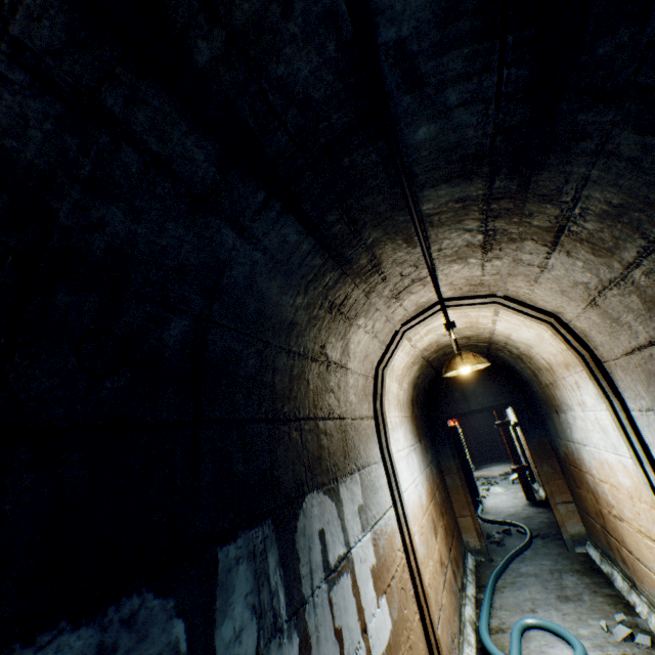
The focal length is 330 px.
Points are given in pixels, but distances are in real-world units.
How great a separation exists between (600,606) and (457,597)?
143 cm

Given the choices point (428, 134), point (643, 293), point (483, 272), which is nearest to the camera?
point (428, 134)

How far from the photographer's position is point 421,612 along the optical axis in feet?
7.61

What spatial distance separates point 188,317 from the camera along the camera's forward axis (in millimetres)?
1008

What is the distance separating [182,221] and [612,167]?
140cm

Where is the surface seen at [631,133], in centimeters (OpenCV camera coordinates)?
(90, -58, 97)

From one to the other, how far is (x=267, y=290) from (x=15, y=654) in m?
1.08

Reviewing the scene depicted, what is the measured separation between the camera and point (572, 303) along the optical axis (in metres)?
2.09

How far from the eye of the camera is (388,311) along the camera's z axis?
2.45m

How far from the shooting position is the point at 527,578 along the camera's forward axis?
429 cm

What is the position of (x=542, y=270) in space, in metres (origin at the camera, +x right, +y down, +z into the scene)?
(1.31, -0.34, 1.99)

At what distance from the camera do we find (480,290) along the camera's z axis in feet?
8.55

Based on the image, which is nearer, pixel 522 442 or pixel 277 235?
pixel 277 235

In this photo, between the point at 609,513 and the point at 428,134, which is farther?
the point at 609,513

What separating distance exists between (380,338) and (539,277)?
1181 millimetres

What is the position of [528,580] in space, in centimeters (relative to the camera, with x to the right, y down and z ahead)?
(260, 327, 423)

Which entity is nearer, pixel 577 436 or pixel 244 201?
pixel 244 201

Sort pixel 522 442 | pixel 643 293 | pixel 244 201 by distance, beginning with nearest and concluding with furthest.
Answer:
1. pixel 244 201
2. pixel 643 293
3. pixel 522 442

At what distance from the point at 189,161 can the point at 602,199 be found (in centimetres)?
146

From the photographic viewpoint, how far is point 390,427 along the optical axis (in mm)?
3236

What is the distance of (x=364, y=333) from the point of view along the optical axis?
7.86ft

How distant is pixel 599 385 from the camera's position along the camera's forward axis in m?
2.29

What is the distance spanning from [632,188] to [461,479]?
213 inches
